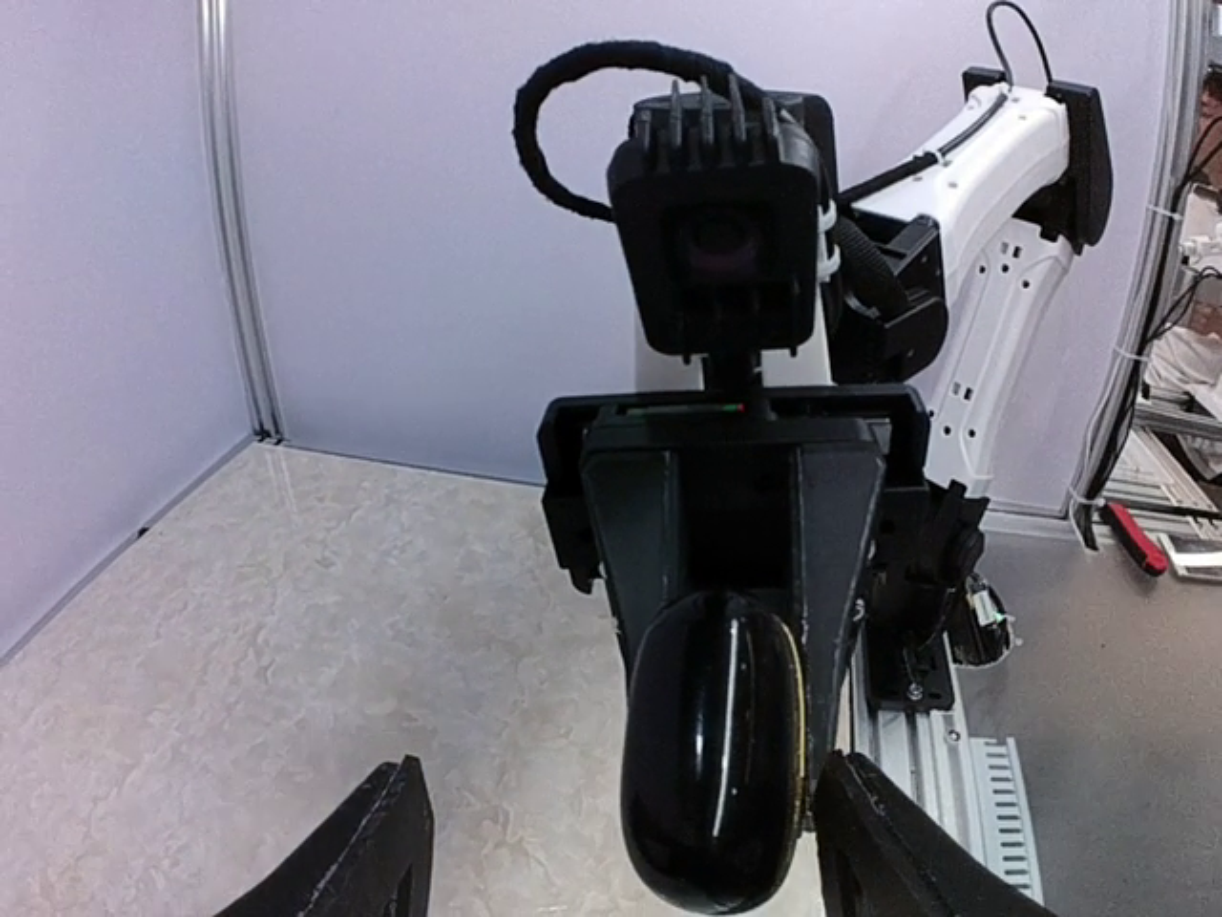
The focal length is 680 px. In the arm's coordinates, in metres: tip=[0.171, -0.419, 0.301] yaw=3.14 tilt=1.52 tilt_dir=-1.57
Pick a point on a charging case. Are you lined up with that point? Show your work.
Charging case: at (716, 755)
Going straight down, the gripper lands at: (621, 793)
Error right in the image: about 0.013 m
Error up in the image: about -0.005 m (measured parallel to the ground, though from here the point appears above the landing spot)
Image right, in the arm's axes = (cos(yaw), sin(yaw)) = (cos(3.14), sin(3.14)) = (-1.000, 0.002)
Image up, in the arm's axes = (-sin(yaw), cos(yaw)) = (-0.002, -1.000)
Move = error right * image right + error up * image up = 0.013 * (-1.000, 0.002) + (-0.005) * (-0.002, -1.000) = (-0.013, 0.005) m
New position = tip + move = (0.171, -0.419) + (-0.013, 0.005) = (0.158, -0.414) m
Length of the move = sqrt((-0.013)^2 + 0.005^2) = 0.014 m
Lined up (within 0.02 m)? 0.014 < 0.02, so yes
